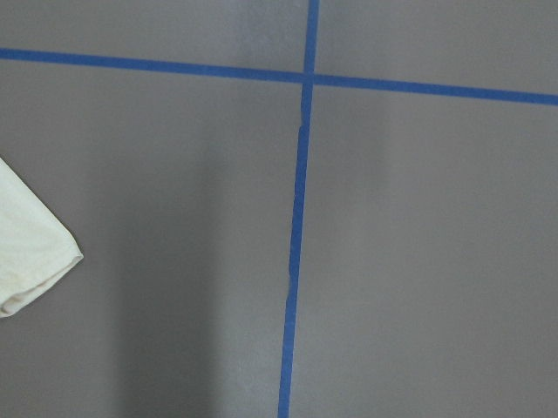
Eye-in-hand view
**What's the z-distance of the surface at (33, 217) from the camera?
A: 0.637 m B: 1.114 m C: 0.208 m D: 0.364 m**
D

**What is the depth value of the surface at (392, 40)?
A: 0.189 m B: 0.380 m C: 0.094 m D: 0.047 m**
B

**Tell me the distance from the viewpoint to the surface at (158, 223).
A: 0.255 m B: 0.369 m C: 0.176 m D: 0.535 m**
B

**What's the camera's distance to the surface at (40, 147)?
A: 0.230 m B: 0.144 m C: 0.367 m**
C

